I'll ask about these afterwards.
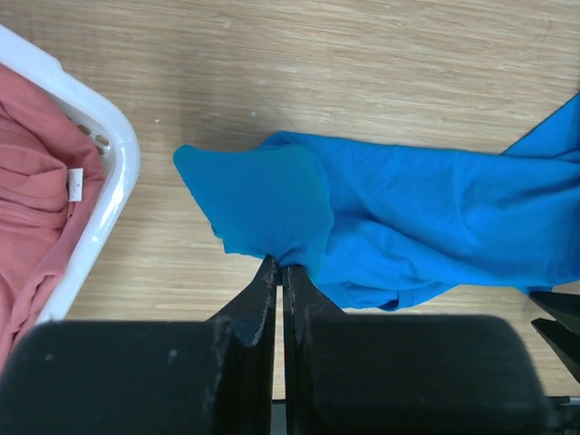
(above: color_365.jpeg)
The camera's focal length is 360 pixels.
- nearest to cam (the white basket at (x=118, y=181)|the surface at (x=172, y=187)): The white basket at (x=118, y=181)
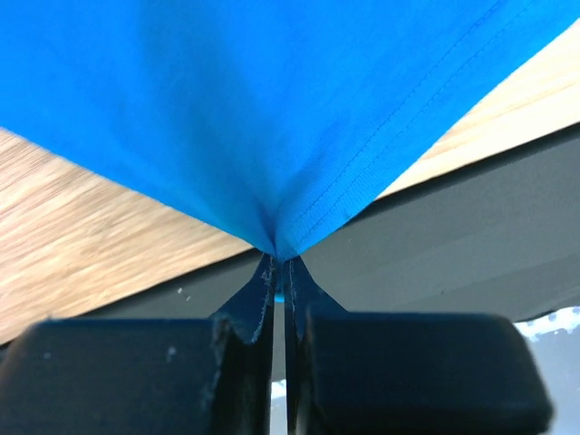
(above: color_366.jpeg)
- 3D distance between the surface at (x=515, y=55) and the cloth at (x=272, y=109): 74 millimeters
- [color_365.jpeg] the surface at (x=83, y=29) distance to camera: 275 millimeters
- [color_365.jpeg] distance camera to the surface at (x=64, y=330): 33 millimeters
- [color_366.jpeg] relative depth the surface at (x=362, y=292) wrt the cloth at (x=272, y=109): 60 millimeters
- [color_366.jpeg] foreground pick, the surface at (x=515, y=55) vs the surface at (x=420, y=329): The surface at (x=420, y=329)
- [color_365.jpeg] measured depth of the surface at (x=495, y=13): 304 millimeters
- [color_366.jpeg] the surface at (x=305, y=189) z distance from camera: 132 millimeters
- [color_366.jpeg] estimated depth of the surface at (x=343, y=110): 115 millimeters
